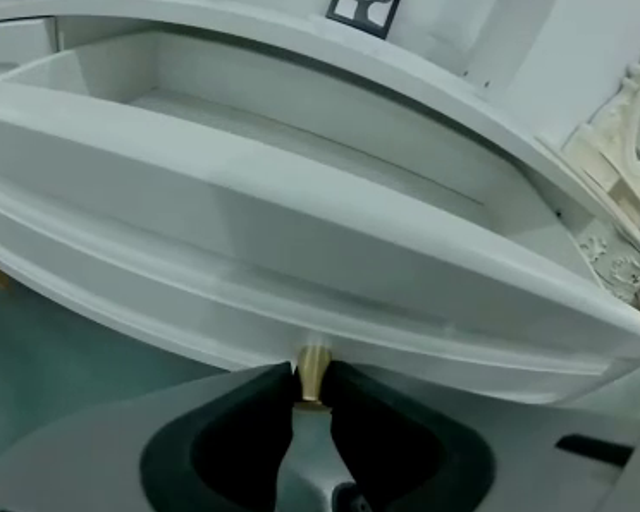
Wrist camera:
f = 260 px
Which one is closer to the lens, point (389,21) or point (477,262), in this image?
=> point (477,262)
How much distance separates the camera from point (289,28) in centimetres? Digits only.
=> 13.8
Which one is more distant from the lens: point (406,16) or point (379,64)?
=> point (406,16)
Point (473,110) — depth in centimetres? Digits only.
=> 16.5
Tell me the distance from the camera to point (315,365). Report lengths in centimetres. Digits only.
=> 10.4
